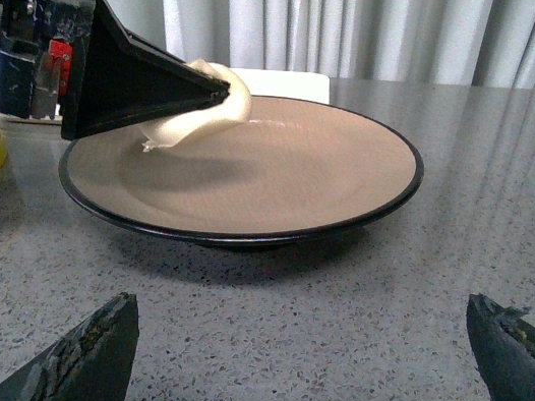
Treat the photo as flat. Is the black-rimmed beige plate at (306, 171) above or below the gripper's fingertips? above
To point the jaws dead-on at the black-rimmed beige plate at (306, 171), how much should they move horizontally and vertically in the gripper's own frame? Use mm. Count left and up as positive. (-24, -50)
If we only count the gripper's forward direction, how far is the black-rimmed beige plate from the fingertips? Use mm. 195
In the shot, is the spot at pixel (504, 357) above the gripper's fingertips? no
